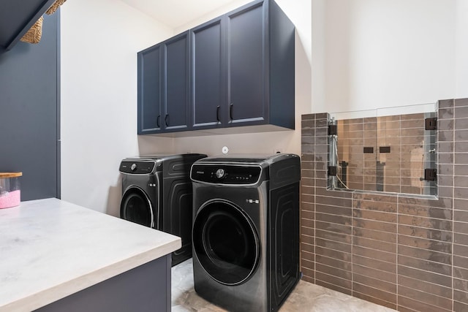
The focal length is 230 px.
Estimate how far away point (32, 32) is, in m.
1.325
